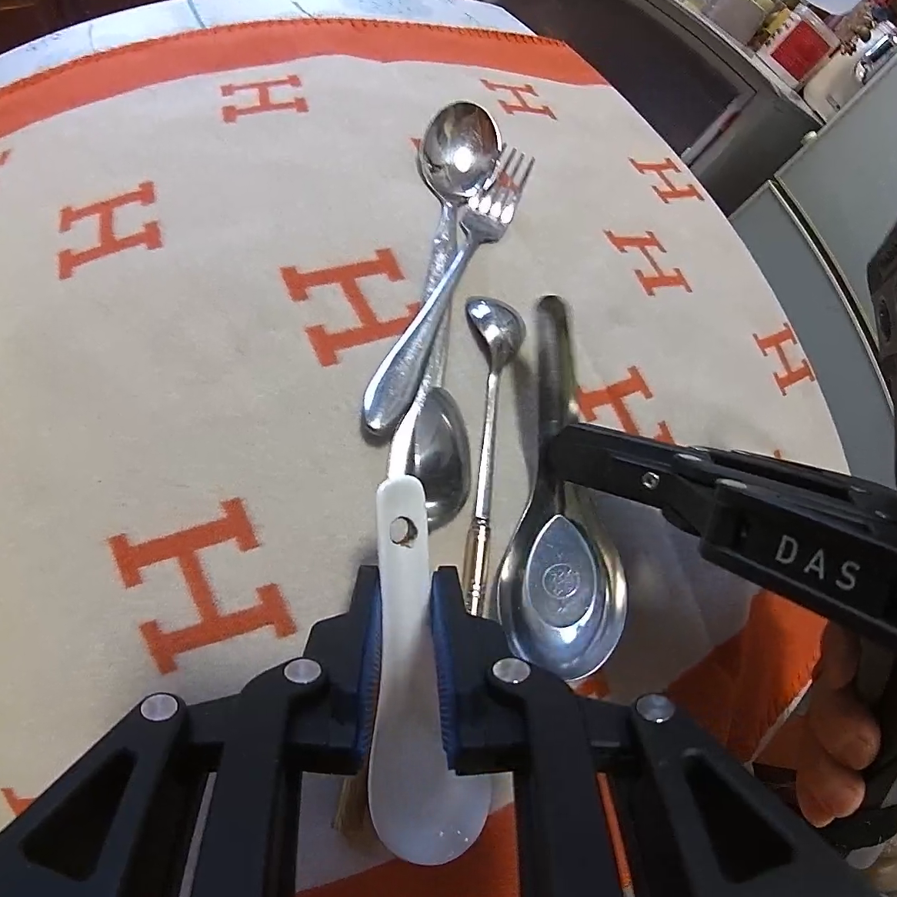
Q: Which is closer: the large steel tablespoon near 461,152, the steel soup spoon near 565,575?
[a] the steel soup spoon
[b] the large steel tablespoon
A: [a] the steel soup spoon
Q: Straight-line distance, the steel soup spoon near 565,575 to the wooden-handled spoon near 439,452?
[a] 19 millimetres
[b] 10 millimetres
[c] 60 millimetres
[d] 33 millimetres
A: [c] 60 millimetres
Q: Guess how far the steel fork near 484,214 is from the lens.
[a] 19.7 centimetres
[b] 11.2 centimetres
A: [a] 19.7 centimetres
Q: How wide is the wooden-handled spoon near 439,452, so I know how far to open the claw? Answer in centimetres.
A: 2.1 centimetres.
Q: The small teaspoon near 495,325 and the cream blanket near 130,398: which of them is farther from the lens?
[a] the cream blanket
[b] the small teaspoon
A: [b] the small teaspoon
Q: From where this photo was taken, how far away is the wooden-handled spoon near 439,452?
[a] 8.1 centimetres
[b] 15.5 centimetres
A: [b] 15.5 centimetres
